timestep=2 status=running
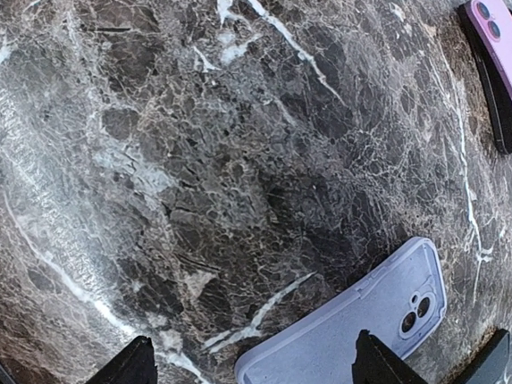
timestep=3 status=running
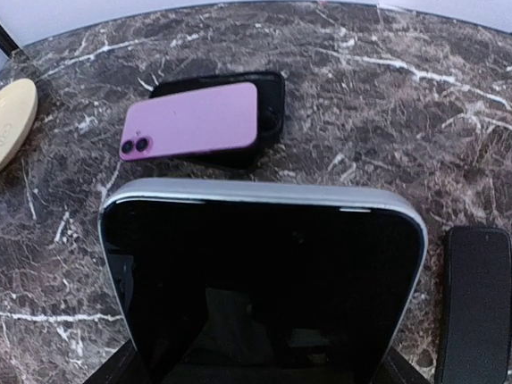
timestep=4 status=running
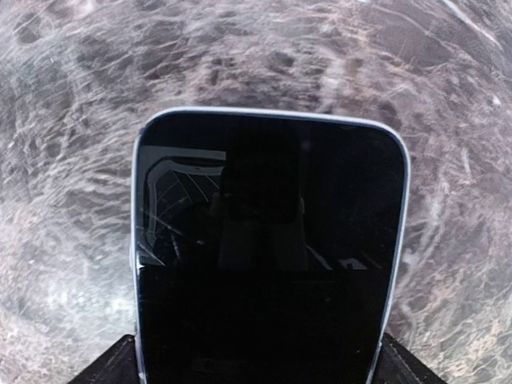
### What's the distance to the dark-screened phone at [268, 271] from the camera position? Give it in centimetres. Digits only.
9

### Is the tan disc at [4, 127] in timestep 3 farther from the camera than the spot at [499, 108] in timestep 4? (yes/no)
Yes

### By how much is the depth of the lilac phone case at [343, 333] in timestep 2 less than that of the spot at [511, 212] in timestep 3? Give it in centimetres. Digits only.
7

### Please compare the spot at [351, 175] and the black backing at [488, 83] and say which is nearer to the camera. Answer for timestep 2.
spot at [351, 175]

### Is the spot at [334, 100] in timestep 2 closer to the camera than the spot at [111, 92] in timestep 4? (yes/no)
No

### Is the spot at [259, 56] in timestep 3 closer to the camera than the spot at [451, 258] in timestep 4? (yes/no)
No

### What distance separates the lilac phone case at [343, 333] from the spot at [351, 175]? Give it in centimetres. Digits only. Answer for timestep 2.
10

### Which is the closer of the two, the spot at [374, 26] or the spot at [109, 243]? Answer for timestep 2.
spot at [109, 243]

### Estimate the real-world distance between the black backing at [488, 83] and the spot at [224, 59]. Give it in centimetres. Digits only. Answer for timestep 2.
23

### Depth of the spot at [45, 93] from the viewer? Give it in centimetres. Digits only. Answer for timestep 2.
12

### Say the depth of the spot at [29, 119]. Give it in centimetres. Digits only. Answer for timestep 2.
12

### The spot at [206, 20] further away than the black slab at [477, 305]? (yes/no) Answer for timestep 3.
Yes

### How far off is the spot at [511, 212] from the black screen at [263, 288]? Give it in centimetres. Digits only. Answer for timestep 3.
31

